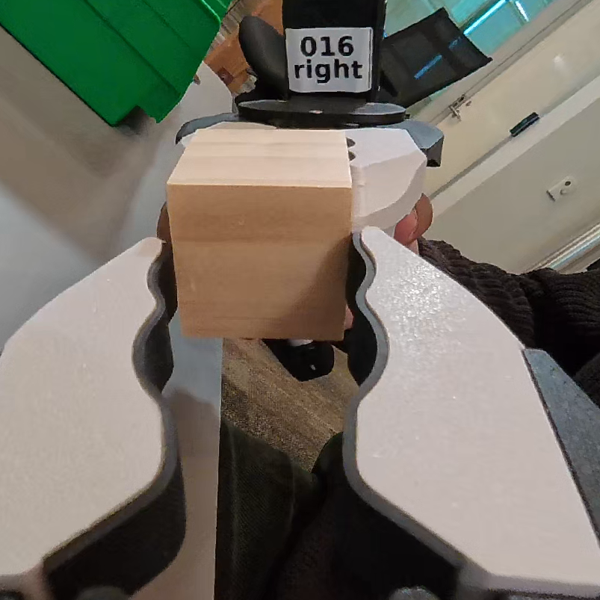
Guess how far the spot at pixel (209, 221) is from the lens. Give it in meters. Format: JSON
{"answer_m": 0.124}
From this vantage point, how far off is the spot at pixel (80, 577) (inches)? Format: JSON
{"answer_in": 2.6}
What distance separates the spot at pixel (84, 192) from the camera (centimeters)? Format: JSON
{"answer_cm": 31.8}
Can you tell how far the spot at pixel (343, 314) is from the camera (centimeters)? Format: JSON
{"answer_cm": 13.6}
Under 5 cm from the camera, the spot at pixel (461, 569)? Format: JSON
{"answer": false}
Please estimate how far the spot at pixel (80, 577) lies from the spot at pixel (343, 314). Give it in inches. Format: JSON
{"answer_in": 3.3}
